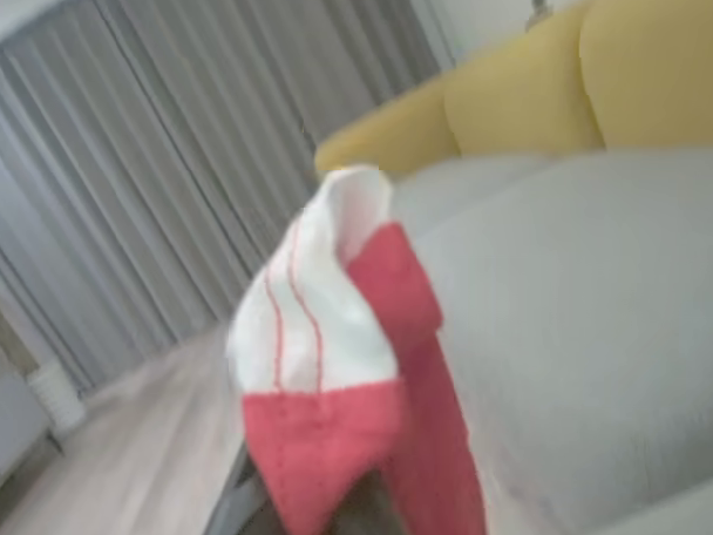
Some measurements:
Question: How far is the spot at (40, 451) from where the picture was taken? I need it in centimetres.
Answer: 272.0 cm

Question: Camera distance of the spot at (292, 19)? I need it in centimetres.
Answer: 340.0 cm

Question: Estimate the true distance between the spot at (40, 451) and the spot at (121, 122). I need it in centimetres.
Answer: 190.0 cm

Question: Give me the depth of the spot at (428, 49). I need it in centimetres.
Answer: 352.7 cm

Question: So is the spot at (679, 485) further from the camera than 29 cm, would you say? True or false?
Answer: true

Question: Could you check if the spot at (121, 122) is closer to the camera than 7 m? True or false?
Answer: true

